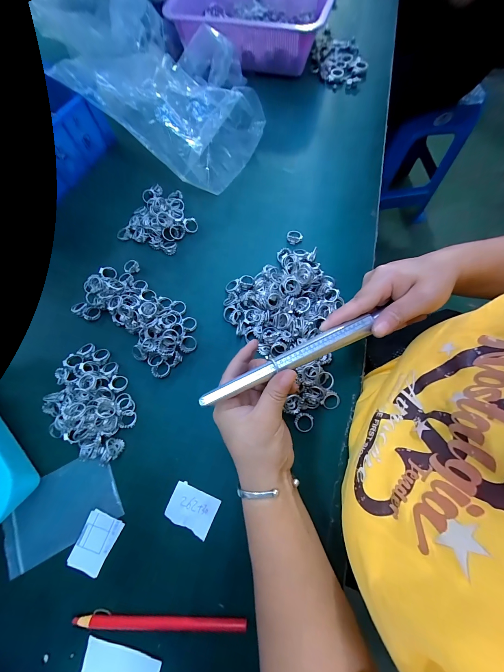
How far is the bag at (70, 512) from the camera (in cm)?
27.7
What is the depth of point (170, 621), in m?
0.235
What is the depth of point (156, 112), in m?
0.362
